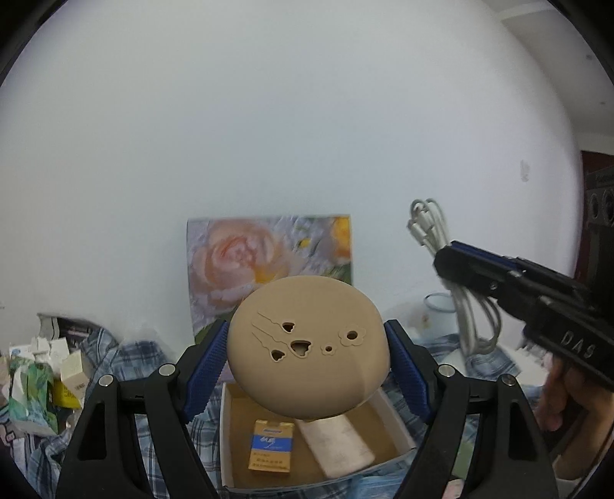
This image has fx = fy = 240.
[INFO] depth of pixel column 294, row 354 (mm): 96
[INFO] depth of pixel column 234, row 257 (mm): 395
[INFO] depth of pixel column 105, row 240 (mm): 352
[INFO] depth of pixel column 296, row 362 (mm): 93
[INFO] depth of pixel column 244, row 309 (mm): 113
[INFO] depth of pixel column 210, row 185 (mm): 400
